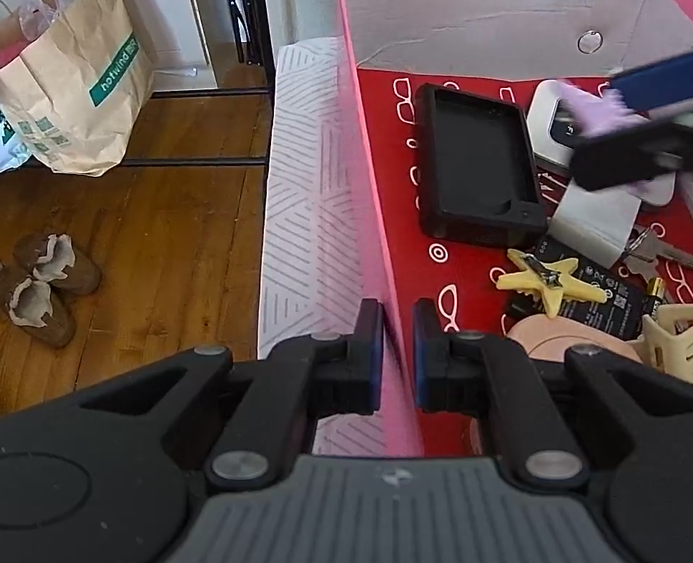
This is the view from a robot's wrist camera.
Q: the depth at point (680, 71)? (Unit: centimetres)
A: 16.9cm
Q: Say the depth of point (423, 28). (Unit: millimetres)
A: 288mm
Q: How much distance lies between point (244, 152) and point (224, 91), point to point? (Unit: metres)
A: 0.229m
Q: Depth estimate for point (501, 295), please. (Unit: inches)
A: 9.5in
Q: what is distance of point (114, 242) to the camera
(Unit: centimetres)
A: 107.6cm
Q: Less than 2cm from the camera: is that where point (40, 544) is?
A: no
